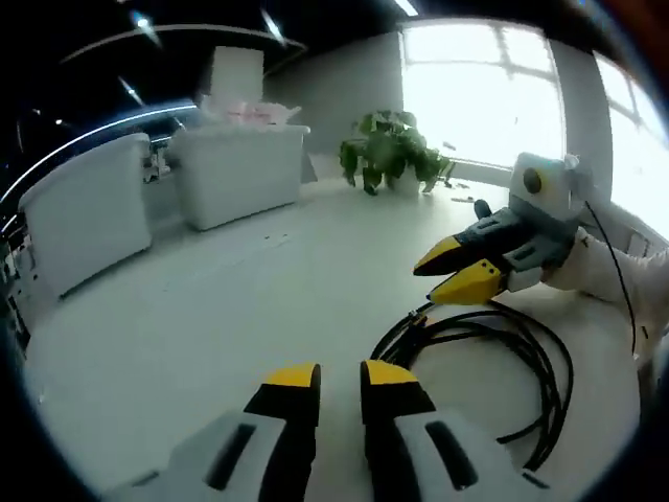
camera to the surface at (400, 348) distance pls
(Unit: inches) Answer: 6.1 in
camera to the surface at (409, 310) distance pls
(Unit: inches) Answer: 7.9 in
camera to the surface at (493, 129) distance pls
(Unit: inches) Answer: 58.2 in
